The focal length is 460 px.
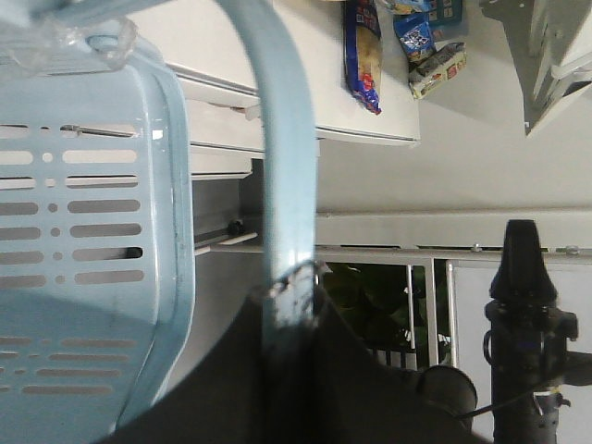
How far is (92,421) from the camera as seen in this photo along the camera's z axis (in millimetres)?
251

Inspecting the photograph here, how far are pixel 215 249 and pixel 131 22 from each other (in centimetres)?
130.2

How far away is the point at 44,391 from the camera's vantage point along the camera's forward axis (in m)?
0.27

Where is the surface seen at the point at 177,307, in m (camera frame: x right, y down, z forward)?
(-0.069, 0.068, 0.293)

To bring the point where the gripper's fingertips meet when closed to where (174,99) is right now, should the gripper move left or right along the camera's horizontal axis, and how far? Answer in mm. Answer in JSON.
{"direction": "left", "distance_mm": 64}

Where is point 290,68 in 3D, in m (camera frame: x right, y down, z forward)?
(0.001, -0.026, 0.090)

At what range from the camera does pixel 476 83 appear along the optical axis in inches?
54.65

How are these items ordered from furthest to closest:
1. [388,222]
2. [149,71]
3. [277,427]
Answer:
1. [388,222]
2. [149,71]
3. [277,427]

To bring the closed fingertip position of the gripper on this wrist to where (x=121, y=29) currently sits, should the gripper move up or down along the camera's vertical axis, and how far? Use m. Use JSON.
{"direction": "up", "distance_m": 0.106}

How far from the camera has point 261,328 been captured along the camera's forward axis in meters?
0.09

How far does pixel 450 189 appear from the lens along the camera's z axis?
1.46m

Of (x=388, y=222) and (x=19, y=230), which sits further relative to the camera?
(x=388, y=222)

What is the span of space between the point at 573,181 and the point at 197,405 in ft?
4.94

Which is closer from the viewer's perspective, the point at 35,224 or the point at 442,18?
the point at 35,224

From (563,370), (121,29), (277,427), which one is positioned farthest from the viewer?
(563,370)

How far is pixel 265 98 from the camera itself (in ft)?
0.29

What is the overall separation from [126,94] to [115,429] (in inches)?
6.84

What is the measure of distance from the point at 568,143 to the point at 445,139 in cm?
32.9

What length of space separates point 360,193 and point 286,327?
4.947 ft

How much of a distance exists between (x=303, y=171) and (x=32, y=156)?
0.23m

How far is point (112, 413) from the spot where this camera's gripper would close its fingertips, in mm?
186

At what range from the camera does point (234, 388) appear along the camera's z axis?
0.240 feet

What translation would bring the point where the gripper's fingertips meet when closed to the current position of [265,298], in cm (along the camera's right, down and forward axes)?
(-0.4, -1.1, -2.9)

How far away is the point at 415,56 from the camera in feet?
3.84

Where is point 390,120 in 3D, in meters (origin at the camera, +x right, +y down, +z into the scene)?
(0.230, -0.175, 1.005)

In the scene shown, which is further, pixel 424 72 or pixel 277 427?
pixel 424 72

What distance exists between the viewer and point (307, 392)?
9.6 cm
